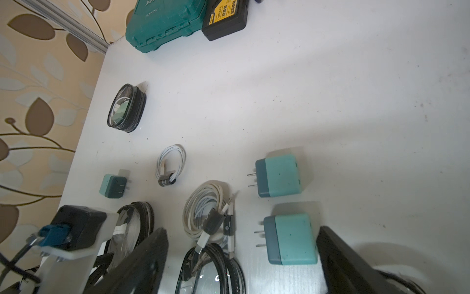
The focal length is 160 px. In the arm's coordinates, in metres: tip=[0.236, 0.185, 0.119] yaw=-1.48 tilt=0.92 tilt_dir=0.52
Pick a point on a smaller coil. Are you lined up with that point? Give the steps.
Smaller coil: pixel (170, 163)
Going straight down, the gripper lands at: (280, 225)
Offset right in the image ≈ -0.206 m
Offset up in the image ≈ 0.085 m
Image right, in the arm's axes = (cos(yaw), sin(yaw)) = (cos(-1.48), sin(-1.48)) = (0.091, -0.996)
Image up, in the arm's axes = (-sin(yaw), cos(yaw)) = (0.996, 0.091)
Move = offset right × image right + offset up × image up = -0.206 × (0.091, -0.996) + 0.085 × (0.996, 0.091) = (0.066, 0.213) m
Target = tip + move = (0.236, 0.185) + (0.066, 0.213) = (0.302, 0.398) m
Length of the move = √(0.066² + 0.213²) = 0.223 m
Lined up (within 0.02 m)? 0.223 ≥ 0.02, so no
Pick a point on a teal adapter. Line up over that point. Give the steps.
Teal adapter: pixel (289, 239)
Going straight down, the gripper lands at: (280, 225)
Offset right in the image ≈ 0.008 m
Offset up in the image ≈ -0.012 m
Image right, in the arm's axes = (cos(yaw), sin(yaw)) = (cos(-1.48), sin(-1.48)) = (0.091, -0.996)
Image up, in the arm's axes = (-sin(yaw), cos(yaw)) = (0.996, 0.091)
Move = offset right × image right + offset up × image up = 0.008 × (0.091, -0.996) + (-0.012) × (0.996, 0.091) = (-0.011, -0.009) m
Target = tip + move = (0.236, 0.185) + (-0.011, -0.009) = (0.225, 0.176) m
Length of the move = √((-0.011)² + (-0.009)²) = 0.014 m
Lined up already (within 0.02 m)? 0.014 < 0.02, so yes
